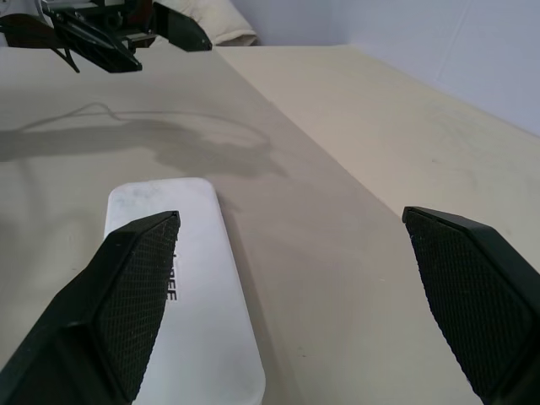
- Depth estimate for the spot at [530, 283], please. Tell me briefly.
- Relative to the camera, the spot at [530, 283] sits at a depth of 2.4in.
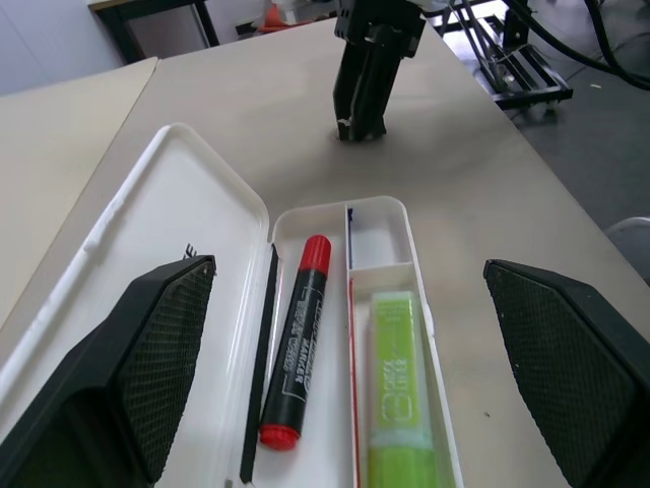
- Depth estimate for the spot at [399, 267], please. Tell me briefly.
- Relative to the camera, the spot at [399, 267] sits at a depth of 8.2in.
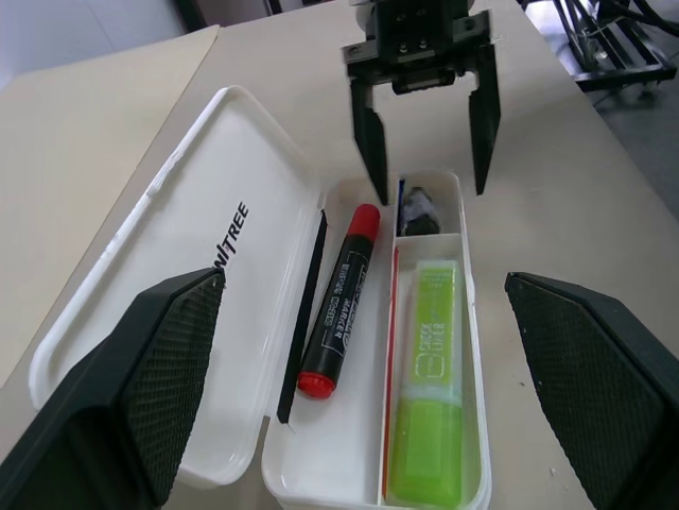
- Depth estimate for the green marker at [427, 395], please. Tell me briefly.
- Relative to the camera, the green marker at [427, 395] sits at a depth of 6.8in.
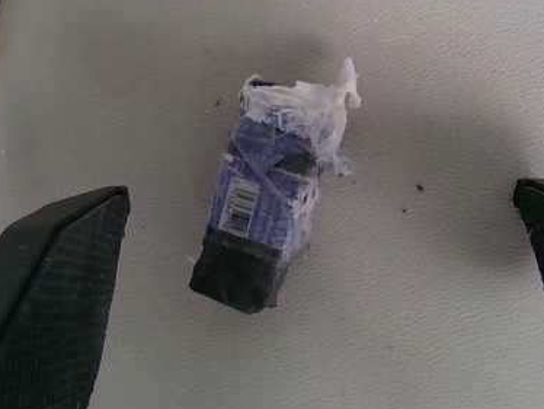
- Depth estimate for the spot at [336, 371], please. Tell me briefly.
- Relative to the camera, the spot at [336, 371] sits at a depth of 4.4in.
